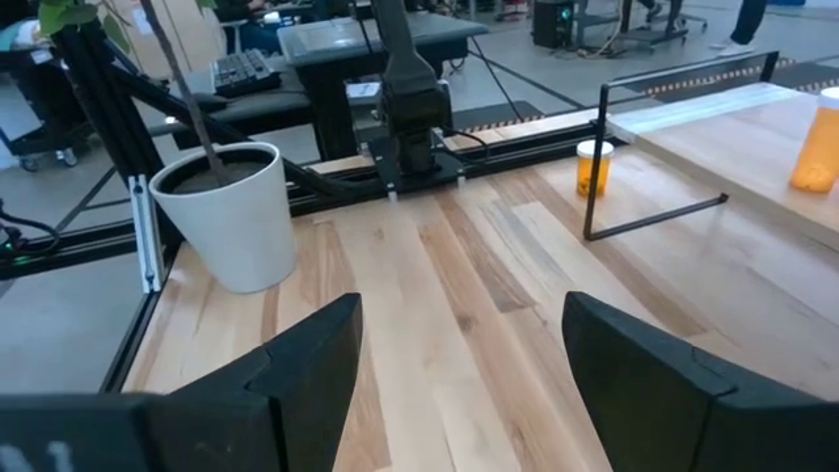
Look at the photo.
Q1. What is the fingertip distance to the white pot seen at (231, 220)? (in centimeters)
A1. 38.7

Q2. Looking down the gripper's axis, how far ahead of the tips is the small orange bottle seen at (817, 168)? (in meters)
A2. 0.175

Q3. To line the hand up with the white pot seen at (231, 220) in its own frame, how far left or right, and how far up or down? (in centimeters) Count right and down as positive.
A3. [-20.9, 8.1]

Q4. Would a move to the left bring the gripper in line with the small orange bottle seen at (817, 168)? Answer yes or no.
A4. No

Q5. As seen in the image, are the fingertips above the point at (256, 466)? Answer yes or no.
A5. Yes

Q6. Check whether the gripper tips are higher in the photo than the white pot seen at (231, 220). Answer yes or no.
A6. No

